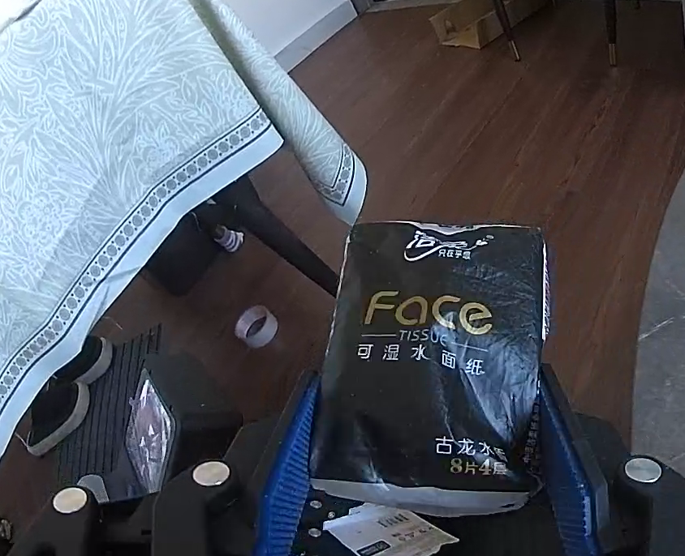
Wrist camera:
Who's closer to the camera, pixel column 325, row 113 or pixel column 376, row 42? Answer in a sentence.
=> That's pixel column 325, row 113.
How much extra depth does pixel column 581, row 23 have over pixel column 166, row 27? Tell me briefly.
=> 83 cm farther.
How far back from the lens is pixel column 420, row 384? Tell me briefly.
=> 10 cm from the camera.
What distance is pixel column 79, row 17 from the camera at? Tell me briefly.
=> Roughly 37 cm from the viewpoint.
